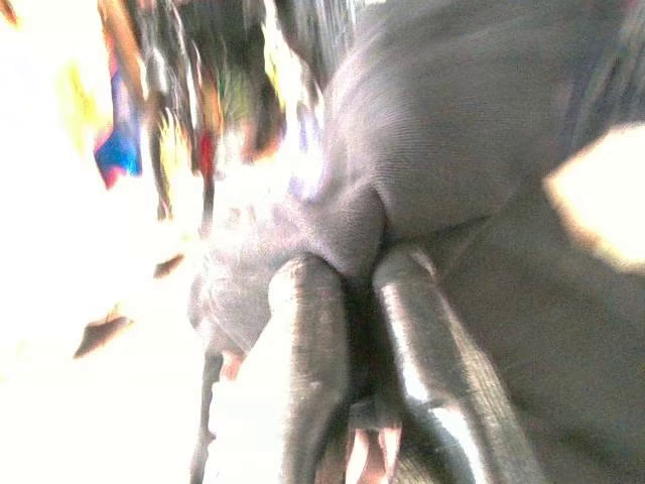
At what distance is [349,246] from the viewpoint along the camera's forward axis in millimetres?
81

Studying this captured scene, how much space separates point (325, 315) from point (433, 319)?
1.7 centimetres

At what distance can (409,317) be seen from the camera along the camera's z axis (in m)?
0.064

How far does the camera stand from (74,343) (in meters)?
1.030

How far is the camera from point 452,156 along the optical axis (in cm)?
9.4

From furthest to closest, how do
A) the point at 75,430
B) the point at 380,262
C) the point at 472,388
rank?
the point at 75,430 > the point at 380,262 > the point at 472,388

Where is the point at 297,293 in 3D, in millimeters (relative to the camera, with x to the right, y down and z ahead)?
(-4, 10, 71)

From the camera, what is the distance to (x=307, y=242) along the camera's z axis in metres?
0.089

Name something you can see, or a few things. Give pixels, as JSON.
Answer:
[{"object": "dark garment", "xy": [454, 151]}]

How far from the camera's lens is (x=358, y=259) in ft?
0.264

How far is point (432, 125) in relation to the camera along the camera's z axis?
94 mm

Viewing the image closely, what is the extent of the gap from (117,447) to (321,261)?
37.46 inches

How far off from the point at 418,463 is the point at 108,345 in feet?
3.666

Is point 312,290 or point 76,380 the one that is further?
point 76,380

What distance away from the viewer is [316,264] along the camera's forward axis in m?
0.081

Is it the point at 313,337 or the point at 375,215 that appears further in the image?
the point at 375,215

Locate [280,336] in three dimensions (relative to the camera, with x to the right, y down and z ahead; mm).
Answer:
(-6, 15, 63)

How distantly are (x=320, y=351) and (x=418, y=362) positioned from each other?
14mm
